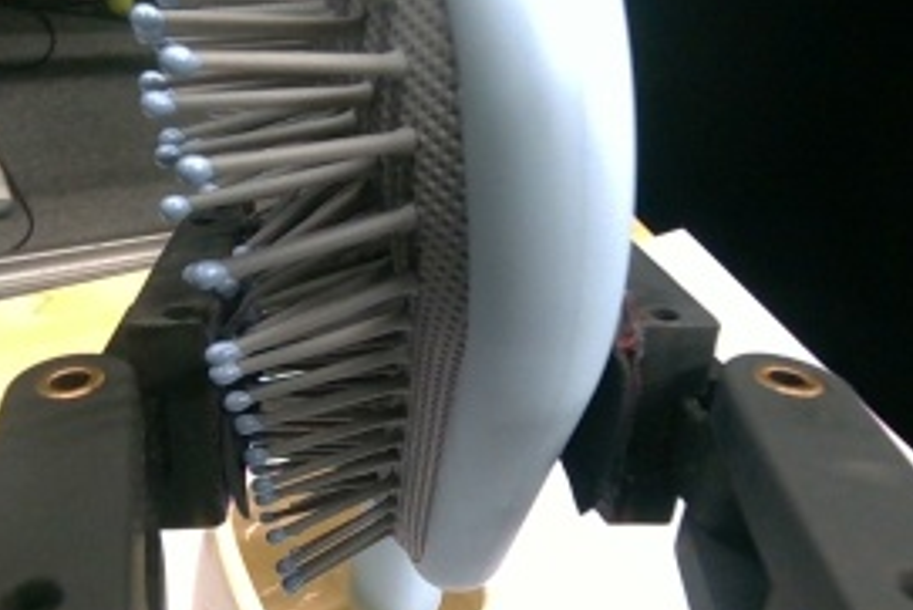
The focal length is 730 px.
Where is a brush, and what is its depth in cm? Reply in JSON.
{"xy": [385, 96], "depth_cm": 7.5}
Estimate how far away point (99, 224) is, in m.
1.401
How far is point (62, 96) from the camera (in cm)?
163.7
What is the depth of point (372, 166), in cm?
7.8
